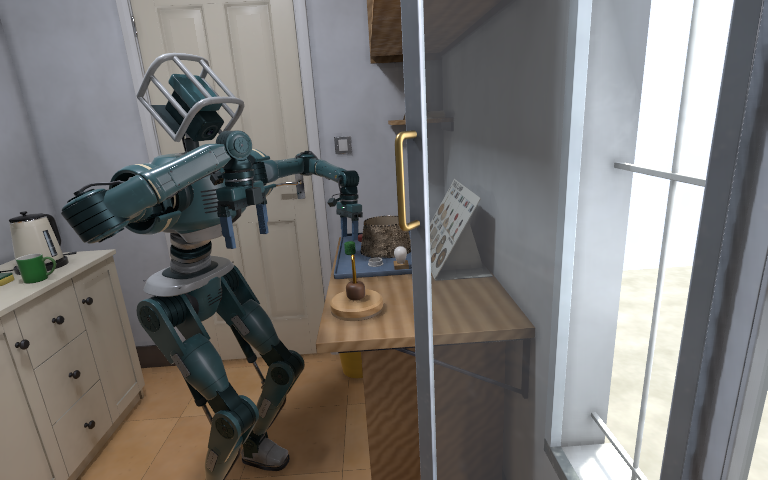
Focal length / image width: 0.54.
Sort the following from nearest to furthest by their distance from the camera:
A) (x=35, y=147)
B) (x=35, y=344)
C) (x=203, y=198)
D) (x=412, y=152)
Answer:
(x=412, y=152)
(x=203, y=198)
(x=35, y=344)
(x=35, y=147)

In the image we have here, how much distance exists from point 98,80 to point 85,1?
1.116ft

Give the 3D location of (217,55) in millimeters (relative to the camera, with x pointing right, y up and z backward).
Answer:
(-797, 883, -2045)

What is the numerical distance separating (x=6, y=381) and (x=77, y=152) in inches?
47.48

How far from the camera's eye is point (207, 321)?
2.429 m

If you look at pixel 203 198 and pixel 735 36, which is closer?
pixel 735 36

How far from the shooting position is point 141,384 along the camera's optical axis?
2.162 m

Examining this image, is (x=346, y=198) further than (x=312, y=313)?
No

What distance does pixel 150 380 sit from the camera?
7.731ft

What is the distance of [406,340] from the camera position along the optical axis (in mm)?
1063

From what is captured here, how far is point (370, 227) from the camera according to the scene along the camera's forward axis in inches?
63.90

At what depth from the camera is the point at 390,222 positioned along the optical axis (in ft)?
5.788

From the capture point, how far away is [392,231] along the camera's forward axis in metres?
1.610

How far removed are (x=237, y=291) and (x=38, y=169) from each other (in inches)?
55.31

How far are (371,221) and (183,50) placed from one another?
1.261m

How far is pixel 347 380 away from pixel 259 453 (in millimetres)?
639

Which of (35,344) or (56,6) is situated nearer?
(35,344)

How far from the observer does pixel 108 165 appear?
2166mm

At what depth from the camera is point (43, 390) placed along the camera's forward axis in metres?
1.539

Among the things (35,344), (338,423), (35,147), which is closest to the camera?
(35,344)

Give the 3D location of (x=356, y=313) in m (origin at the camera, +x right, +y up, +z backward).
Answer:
(-0.074, -0.198, -1.149)

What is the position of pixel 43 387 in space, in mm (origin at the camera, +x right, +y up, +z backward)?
(-1227, -531, -1540)

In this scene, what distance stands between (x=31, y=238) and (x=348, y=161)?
1377 mm
